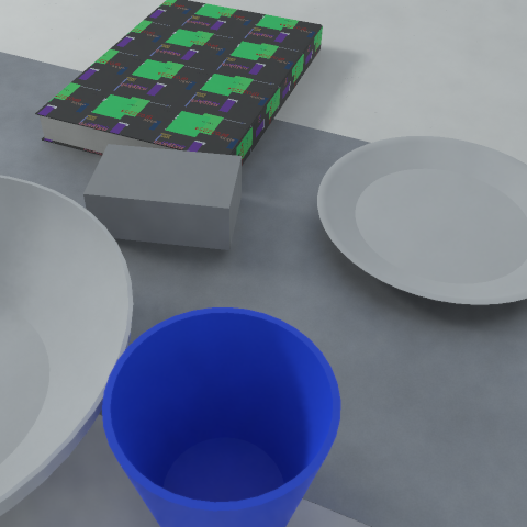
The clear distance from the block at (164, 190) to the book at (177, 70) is 9 millimeters.
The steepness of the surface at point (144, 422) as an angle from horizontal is 80°.
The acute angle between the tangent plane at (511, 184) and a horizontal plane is 24°.
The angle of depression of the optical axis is 45°.
